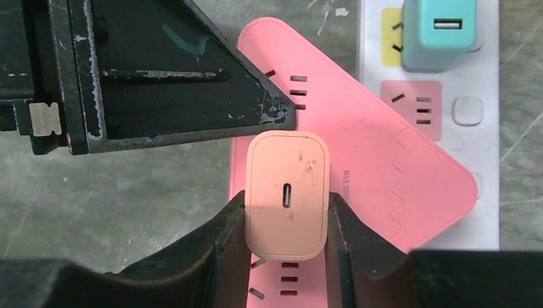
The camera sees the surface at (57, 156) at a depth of 0.265m.
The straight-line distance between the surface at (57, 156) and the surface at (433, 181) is 0.243m.
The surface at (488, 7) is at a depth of 0.195m.
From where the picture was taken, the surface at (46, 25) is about 0.115m away.
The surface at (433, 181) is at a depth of 0.160m.
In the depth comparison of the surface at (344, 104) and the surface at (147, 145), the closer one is the surface at (147, 145).
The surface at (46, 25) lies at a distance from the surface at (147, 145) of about 0.045m.
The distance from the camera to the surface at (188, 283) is 0.070m.
